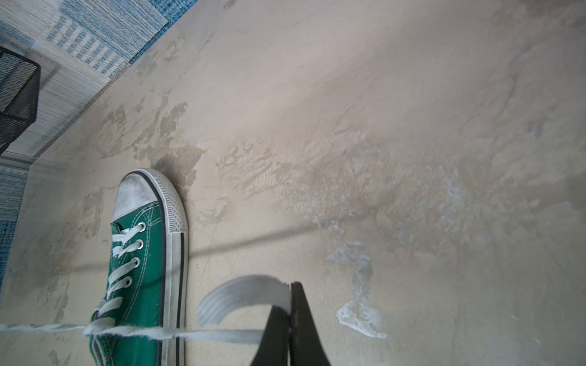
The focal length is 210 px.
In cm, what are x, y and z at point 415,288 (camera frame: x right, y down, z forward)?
(8.1, 6.6, 13.3)

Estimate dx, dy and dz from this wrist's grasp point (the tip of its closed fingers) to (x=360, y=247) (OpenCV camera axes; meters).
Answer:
(0.054, -0.004, 0.058)

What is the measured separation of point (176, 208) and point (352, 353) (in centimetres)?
21.0

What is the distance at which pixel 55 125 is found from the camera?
53.0 centimetres

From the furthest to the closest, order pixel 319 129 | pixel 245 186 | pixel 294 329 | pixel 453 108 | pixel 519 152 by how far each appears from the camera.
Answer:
1. pixel 245 186
2. pixel 319 129
3. pixel 453 108
4. pixel 519 152
5. pixel 294 329

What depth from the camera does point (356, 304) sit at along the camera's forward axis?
0.15 meters

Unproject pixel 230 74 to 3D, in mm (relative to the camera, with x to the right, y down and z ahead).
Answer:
(-76, -126, 263)

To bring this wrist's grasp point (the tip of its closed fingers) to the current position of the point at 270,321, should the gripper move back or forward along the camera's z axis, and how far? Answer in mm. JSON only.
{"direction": "back", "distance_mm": 23}

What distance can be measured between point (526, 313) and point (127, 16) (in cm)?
61.3

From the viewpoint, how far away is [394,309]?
0.445 feet

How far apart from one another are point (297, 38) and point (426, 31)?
4.83 inches

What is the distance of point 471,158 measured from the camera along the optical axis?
0.14m

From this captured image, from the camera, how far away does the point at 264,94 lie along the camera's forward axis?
0.23 m

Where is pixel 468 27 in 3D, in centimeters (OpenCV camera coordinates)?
(13.2, -10.6, 15.2)

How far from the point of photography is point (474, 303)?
119mm

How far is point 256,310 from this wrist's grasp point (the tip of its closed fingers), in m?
0.10

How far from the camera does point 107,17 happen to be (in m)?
0.38

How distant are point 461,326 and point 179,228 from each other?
0.805 feet

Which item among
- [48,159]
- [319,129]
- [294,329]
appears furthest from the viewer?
[48,159]

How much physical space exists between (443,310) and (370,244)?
5.2 cm

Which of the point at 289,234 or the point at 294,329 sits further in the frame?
the point at 289,234

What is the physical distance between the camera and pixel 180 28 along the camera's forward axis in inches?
13.79

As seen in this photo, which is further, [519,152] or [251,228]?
[251,228]

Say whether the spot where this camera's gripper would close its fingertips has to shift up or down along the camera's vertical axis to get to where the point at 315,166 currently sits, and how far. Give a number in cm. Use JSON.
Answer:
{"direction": "up", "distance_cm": 6.2}

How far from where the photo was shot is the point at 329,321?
15.1 centimetres

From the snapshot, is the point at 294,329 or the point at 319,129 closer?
the point at 294,329

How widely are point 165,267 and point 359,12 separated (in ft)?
0.98
